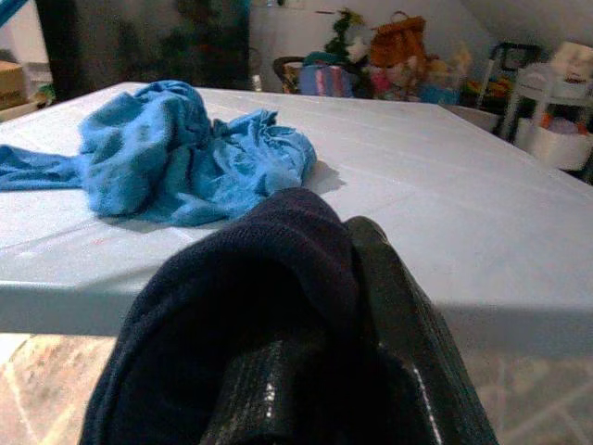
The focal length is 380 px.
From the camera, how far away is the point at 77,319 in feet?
0.835

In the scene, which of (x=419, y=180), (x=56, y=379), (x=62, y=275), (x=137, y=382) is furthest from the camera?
(x=56, y=379)

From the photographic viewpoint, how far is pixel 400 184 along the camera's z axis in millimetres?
434

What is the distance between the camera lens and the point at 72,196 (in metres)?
0.352

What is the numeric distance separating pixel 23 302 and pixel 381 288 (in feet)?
0.889

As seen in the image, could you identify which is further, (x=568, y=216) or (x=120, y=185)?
(x=568, y=216)

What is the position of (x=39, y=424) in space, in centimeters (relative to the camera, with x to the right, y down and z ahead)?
(-62.3, 49.5, 91.4)

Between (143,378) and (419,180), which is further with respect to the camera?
(419,180)

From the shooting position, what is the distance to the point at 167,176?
1.086 feet

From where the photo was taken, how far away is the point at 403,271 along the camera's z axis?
70mm

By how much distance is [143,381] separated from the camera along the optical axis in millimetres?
63

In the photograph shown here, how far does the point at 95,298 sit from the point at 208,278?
0.737ft

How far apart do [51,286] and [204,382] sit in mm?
228

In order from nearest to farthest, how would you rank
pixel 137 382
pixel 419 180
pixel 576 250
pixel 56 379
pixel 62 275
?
pixel 137 382, pixel 62 275, pixel 576 250, pixel 419 180, pixel 56 379

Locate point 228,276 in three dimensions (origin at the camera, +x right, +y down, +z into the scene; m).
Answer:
(-0.011, 0.009, 0.061)

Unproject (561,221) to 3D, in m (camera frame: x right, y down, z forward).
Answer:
(0.263, 0.001, 0.372)

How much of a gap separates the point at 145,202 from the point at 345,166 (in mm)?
253

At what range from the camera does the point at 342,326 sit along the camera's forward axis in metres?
0.060

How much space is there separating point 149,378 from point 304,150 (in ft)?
1.196

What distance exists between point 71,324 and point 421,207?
318 mm

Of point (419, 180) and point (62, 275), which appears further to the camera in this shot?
point (419, 180)

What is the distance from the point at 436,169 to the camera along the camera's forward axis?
494 millimetres

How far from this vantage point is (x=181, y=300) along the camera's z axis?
0.061m
